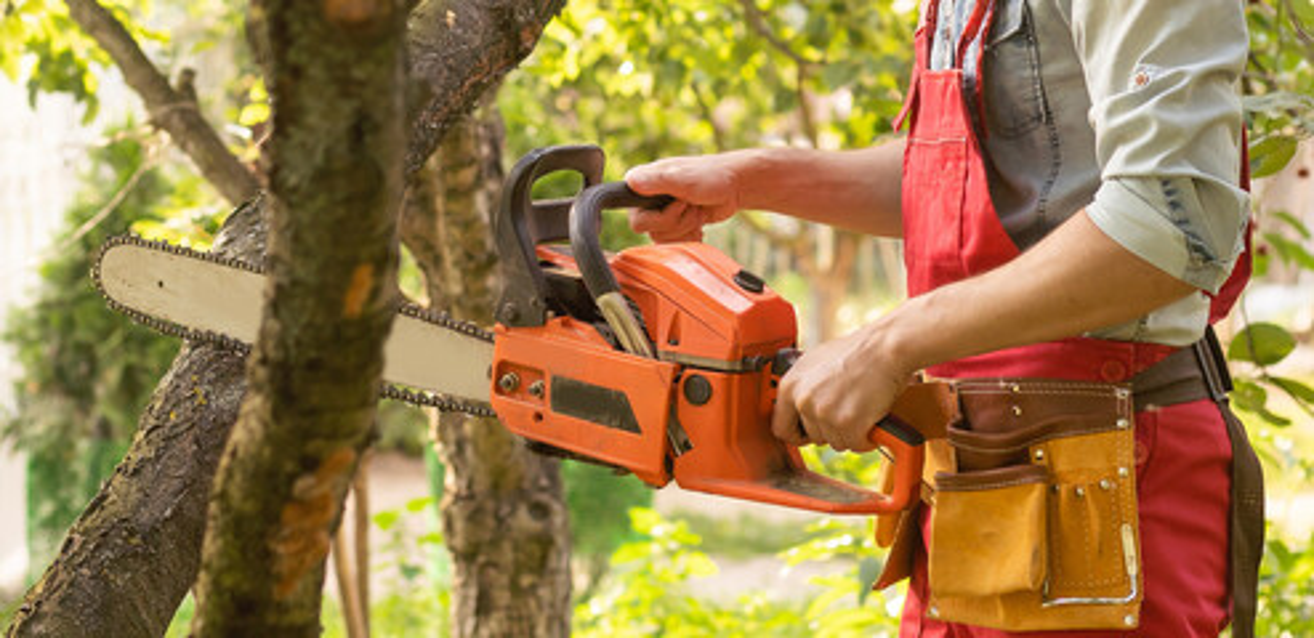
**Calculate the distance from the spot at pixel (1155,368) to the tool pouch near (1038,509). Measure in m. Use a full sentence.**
The real-world distance between the spot at pixel (1155,368) and the tool pouch near (1038,509) is approximately 0.17 metres.

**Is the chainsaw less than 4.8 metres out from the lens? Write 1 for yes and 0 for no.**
1

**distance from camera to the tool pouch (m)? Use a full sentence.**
From where the picture was taken, the tool pouch is about 1.80 metres away.

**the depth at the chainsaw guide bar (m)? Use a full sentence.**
From where the picture was taken, the chainsaw guide bar is about 2.04 metres away.

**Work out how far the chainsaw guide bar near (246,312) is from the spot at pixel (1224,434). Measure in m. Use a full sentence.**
The 3D distance between the chainsaw guide bar near (246,312) and the spot at pixel (1224,434) comes to 0.95 metres.

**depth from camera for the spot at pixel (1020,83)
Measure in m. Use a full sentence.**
The scene depth at the spot at pixel (1020,83) is 1.82 metres.

